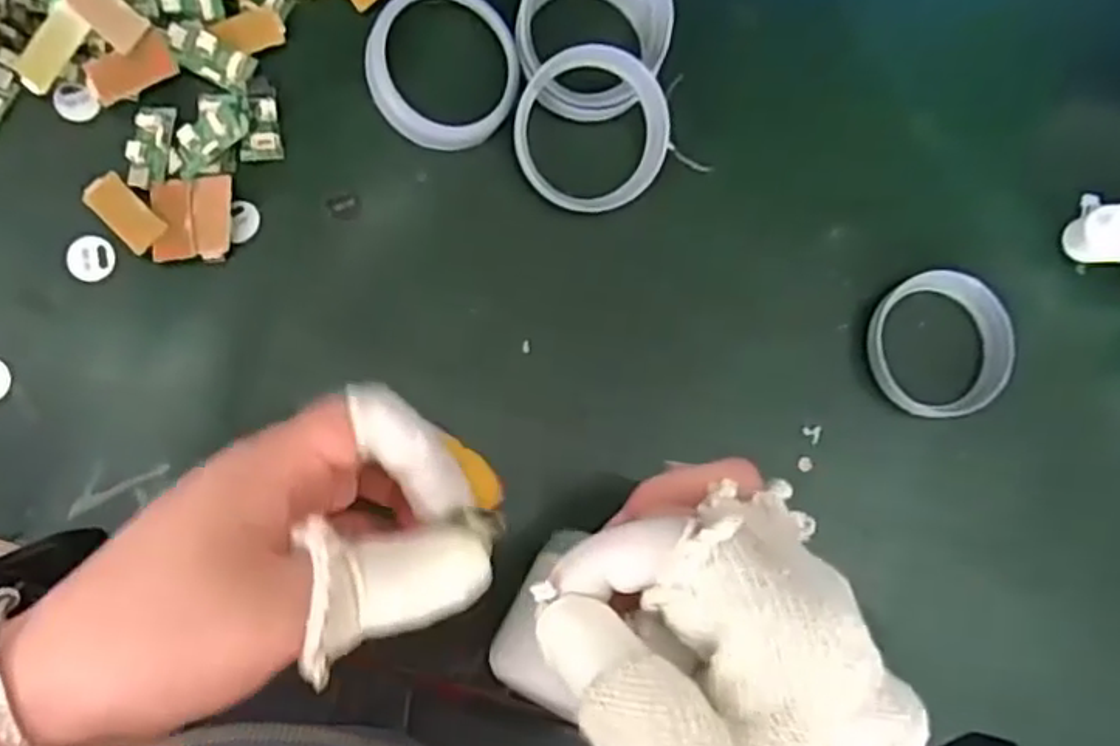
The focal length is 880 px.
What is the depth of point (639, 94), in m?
0.340
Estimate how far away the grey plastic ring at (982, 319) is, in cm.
36.0
